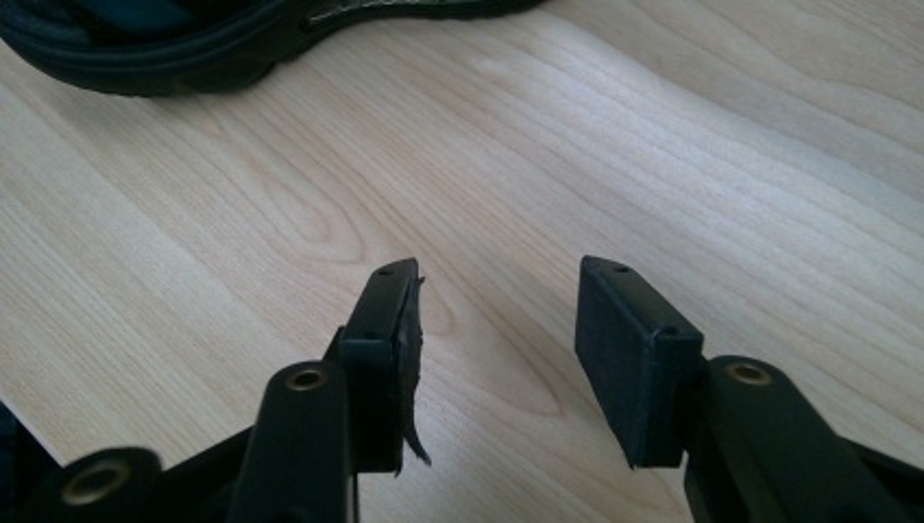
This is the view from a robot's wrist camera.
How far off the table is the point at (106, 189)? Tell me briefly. The point at (106, 189) is 0.000 m above the table.
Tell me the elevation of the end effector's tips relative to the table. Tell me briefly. The fingertips are 0.030 m off the table.
